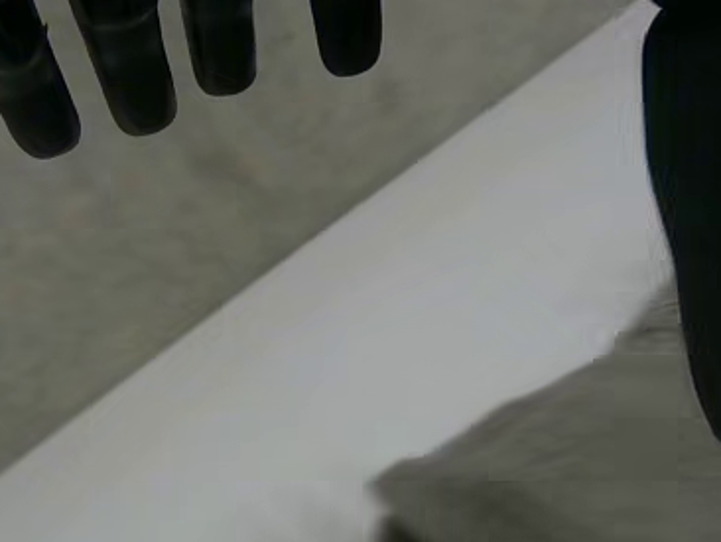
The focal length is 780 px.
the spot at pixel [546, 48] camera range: 33.2 in
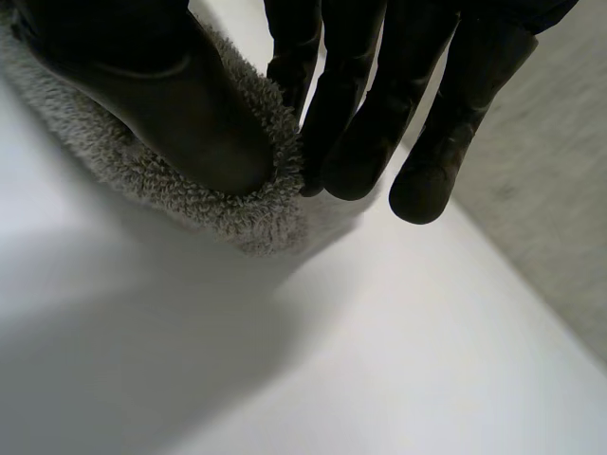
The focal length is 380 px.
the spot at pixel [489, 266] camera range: 20.5 in
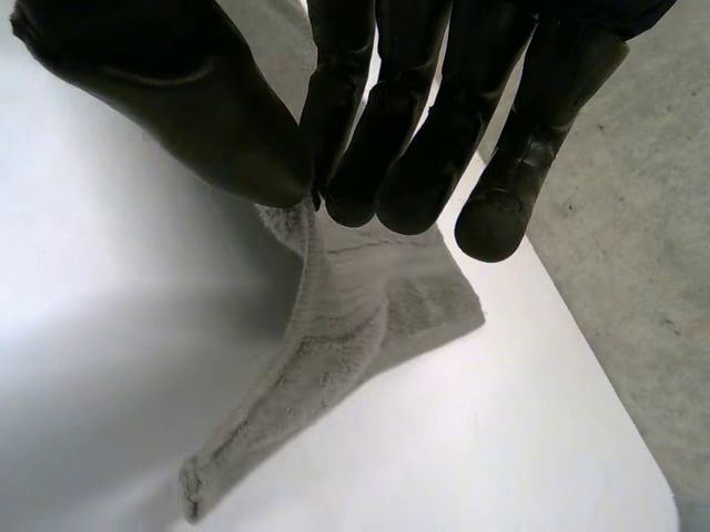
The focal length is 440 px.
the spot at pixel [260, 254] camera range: 12.2 in
